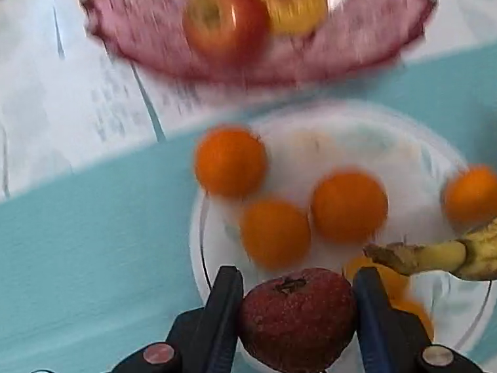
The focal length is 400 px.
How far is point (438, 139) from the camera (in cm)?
28.9
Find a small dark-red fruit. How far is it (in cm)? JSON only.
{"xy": [298, 330], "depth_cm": 9.6}
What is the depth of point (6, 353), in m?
0.19
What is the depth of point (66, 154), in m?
0.26
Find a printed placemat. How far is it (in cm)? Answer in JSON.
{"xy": [86, 257], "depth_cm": 22.6}
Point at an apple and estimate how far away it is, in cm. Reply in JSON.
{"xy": [225, 22], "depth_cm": 25.8}
